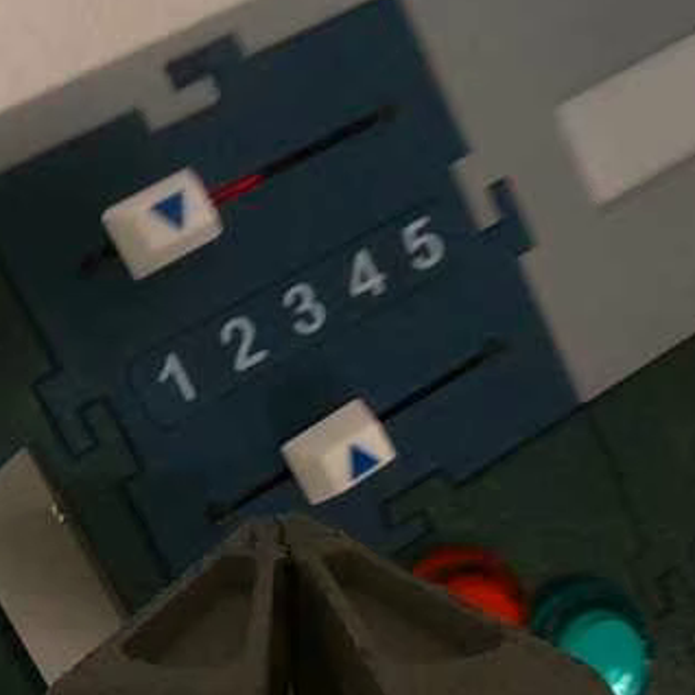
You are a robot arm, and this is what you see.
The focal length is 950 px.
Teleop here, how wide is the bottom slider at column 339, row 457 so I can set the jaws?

20 mm

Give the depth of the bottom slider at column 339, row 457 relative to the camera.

180 mm

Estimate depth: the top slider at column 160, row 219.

168 mm

